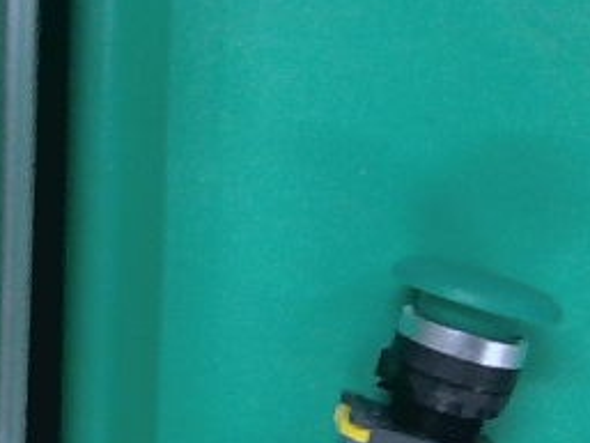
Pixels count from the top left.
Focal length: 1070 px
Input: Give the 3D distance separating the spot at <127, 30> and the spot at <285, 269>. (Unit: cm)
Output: roughly 7.4 centimetres
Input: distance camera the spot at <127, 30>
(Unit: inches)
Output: roughly 8.6 inches
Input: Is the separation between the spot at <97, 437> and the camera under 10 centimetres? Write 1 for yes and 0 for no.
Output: 0
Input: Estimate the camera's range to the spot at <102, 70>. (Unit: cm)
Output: roughly 20.9 centimetres
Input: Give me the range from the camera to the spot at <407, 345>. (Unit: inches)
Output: roughly 9.8 inches
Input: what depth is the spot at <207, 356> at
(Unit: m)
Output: roughly 0.263 metres
